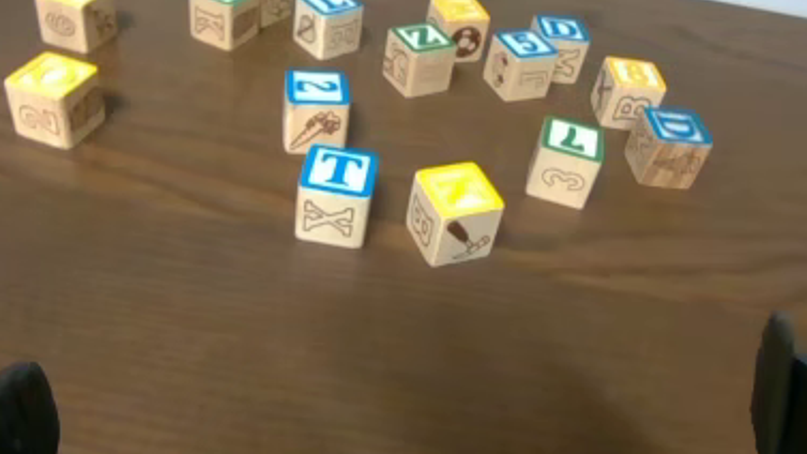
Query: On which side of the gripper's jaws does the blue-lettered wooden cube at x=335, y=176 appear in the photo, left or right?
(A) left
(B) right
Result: (A)
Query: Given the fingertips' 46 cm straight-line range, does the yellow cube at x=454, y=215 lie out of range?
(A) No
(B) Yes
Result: (A)
